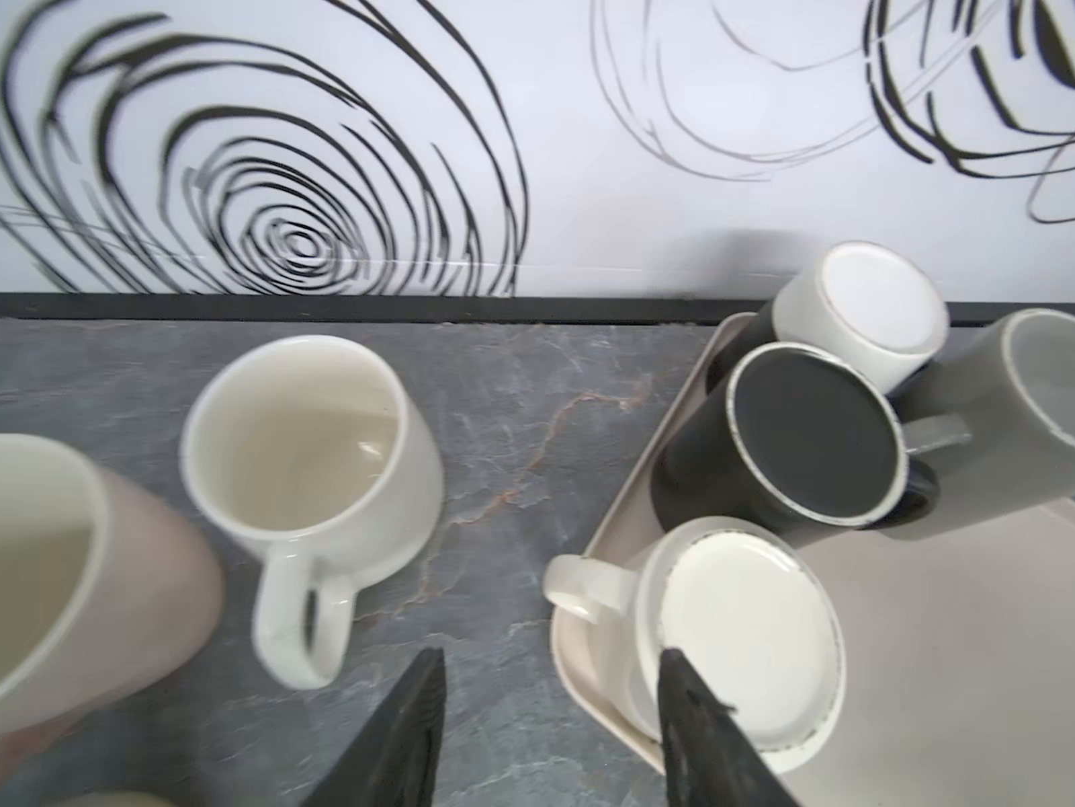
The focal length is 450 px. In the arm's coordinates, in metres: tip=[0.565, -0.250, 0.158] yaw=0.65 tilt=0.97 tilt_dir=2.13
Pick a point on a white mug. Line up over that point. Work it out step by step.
White mug: at (714, 592)
Where the gripper would land: (507, 675)
Error right in the picture ≈ 0.072 m
Error up in the picture ≈ 0.024 m
Picture right, in the arm's axes = (cos(yaw), sin(yaw)) = (cos(0.65), sin(0.65)) = (0.796, 0.605)
Picture up, in the arm's axes = (-sin(yaw), cos(yaw)) = (-0.605, 0.796)
Move = error right · picture right + error up · picture up = 0.072 · (0.796, 0.605) + 0.024 · (-0.605, 0.796) = (0.043, 0.063) m
Goal = tip + move = (0.565, -0.250) + (0.043, 0.063) = (0.608, -0.187) m
Distance to move = √(0.043² + 0.063²) = 0.076 m
Lined up already (within 0.02 m)? 0.076 ≥ 0.02, so no
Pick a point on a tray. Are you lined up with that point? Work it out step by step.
Tray: at (1023, 626)
Where the gripper would land: (507, 675)
Error right in the picture ≈ 0.301 m
Error up in the picture ≈ 0.020 m
Picture right, in the arm's axes = (cos(yaw), sin(yaw)) = (cos(0.65), sin(0.65)) = (0.796, 0.605)
Picture up, in the arm's axes = (-sin(yaw), cos(yaw)) = (-0.605, 0.796)
Move = error right · picture right + error up · picture up = 0.301 · (0.796, 0.605) + 0.020 · (-0.605, 0.796) = (0.227, 0.198) m
Goal = tip + move = (0.565, -0.250) + (0.227, 0.198) = (0.792, -0.052) m
Distance to move = √(0.227² + 0.198²) = 0.301 m
Lined up (within 0.02 m)? 0.301 ≥ 0.02, so no
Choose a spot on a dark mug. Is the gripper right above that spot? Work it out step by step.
Dark mug: at (795, 446)
Where the gripper would land: (507, 675)
Error right in the picture ≈ 0.110 m
Error up in the picture ≈ 0.075 m
Picture right, in the arm's axes = (cos(yaw), sin(yaw)) = (cos(0.65), sin(0.65)) = (0.796, 0.605)
Picture up, in the arm's axes = (-sin(yaw), cos(yaw)) = (-0.605, 0.796)
Move = error right · picture right + error up · picture up = 0.110 · (0.796, 0.605) + 0.075 · (-0.605, 0.796) = (0.042, 0.126) m
Goal = tip + move = (0.565, -0.250) + (0.042, 0.126) = (0.607, -0.124) m
Distance to move = √(0.042² + 0.126²) = 0.133 m
Lined up (within 0.02 m)? 0.133 ≥ 0.02, so no
